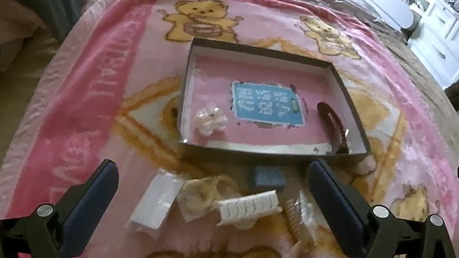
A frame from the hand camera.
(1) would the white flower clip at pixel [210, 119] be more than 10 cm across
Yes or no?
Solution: no
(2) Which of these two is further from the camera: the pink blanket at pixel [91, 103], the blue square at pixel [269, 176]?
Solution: pink blanket
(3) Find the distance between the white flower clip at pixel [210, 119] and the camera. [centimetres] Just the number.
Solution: 31.0
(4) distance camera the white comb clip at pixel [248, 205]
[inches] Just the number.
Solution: 9.1
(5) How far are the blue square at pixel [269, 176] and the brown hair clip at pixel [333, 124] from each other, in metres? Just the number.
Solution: 0.163
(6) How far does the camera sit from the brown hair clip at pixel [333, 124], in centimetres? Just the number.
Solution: 34.9
